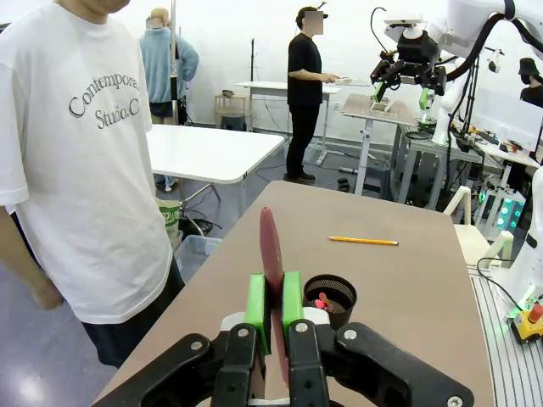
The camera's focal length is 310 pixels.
Question: Determine whether point (338, 197) is positioned at a distance of less than 2000 mm from the camera. Return a boolean.
Answer: True

Question: Checking: how far is point (420, 203) from my camera right now (millimetres)?
Answer: 2484 mm

Question: From the camera's viewpoint, is point (506, 247) closer in than point (66, 112)? Return a boolean.
Answer: False

